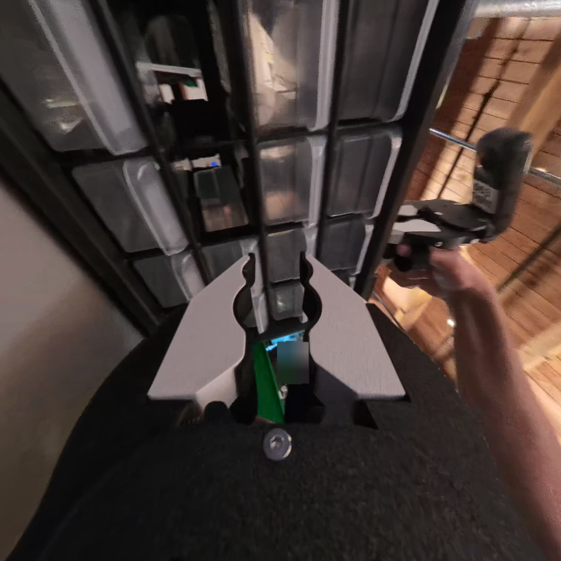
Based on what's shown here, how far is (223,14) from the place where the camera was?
0.296 feet

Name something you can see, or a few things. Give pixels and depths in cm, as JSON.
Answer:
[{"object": "black cabinet", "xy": [379, 242], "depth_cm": 19.1}]

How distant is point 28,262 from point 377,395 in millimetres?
148

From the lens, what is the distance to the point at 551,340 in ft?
6.385

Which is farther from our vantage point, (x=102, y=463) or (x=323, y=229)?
(x=323, y=229)

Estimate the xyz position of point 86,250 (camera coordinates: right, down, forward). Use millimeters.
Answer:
(-105, -16, 127)

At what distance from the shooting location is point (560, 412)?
91.09 inches

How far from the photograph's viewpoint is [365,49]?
109mm

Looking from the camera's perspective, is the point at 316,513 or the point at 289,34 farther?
the point at 289,34

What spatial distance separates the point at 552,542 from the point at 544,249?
2.913 meters

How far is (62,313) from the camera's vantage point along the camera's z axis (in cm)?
11.6

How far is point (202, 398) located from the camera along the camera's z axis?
63 mm

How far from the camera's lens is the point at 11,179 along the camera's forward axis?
0.104 meters

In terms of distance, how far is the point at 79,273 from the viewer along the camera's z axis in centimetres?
13.6

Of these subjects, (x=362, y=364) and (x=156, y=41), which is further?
(x=156, y=41)

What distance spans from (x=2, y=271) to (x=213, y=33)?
0.167 meters

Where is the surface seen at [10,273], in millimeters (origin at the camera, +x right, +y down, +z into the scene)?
(-108, -3, 94)

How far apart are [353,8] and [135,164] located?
11.5 centimetres
